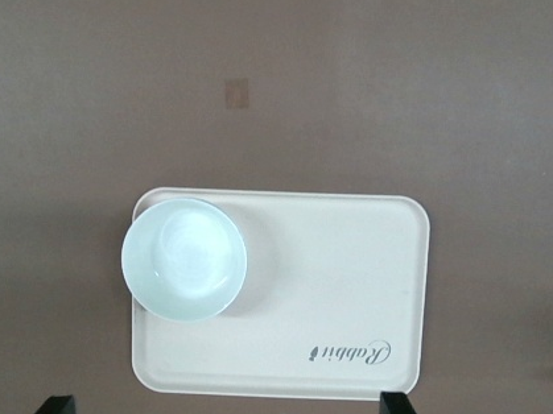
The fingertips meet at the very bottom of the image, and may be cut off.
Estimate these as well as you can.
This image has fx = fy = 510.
> Would the gripper still be short of the tray @ (x=325, y=319) after advancing 80 cm in the direction it points?
No
> Still short of the white bowl @ (x=184, y=253) after the jaws advance 20 cm straight ahead?
Yes
> How far should you strafe to line up with the tray @ (x=325, y=319)?
Roughly 7.6 cm to the right for the tray @ (x=325, y=319).
> Is the white bowl @ (x=184, y=253) right of the gripper or left of it?
Left, judging by the image.
